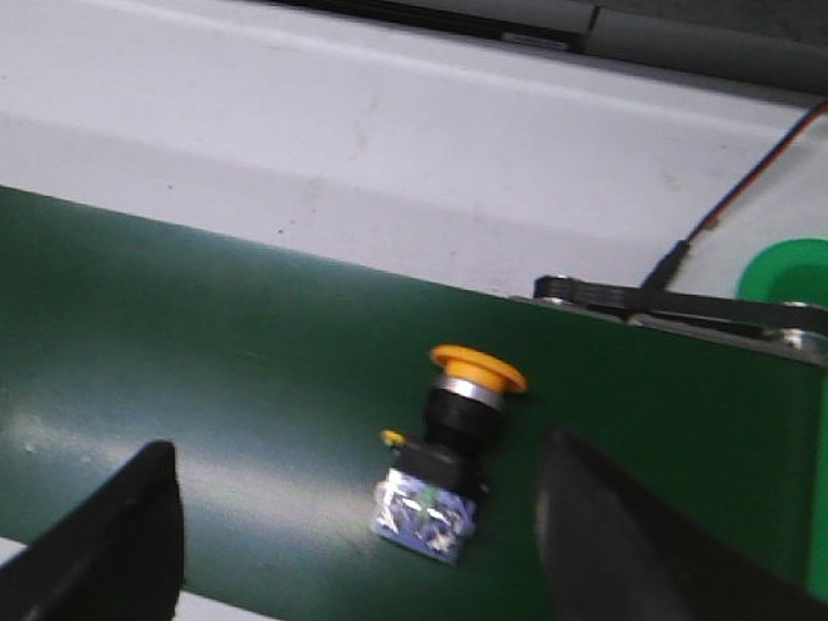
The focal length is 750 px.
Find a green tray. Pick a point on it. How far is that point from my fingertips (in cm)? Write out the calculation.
Where the fingertips would meet: at (371, 492), depth ~ 11.7 cm
Green tray: at (50, 334), depth ~ 32.2 cm
Ahead = object depth - fingertip depth = 32.2 - 11.7 = 20.5 cm
Right of the fingertips ~ -13.2 cm
Down from the fingertips ~ -1.2 cm
Straight-line distance = sqrt(ahead**2 + right**2 + down**2) = sqrt(20.5**2 + (-13.2)**2 + (-1.2)**2) = 24.4 cm
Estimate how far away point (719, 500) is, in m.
0.281
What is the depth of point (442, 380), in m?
0.293
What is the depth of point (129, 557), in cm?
8.9
